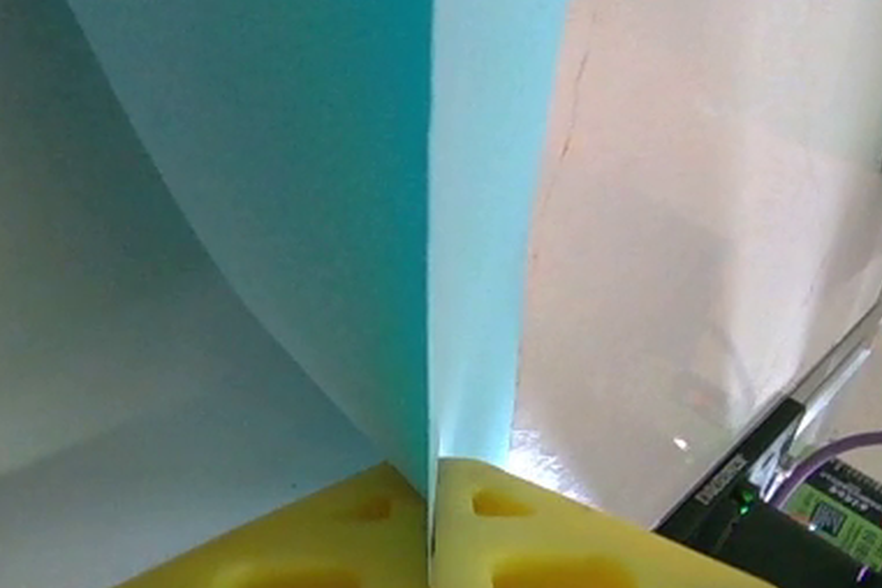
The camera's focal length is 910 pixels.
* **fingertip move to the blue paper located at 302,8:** left 12 millimetres, then up 50 millimetres, then forward 10 millimetres
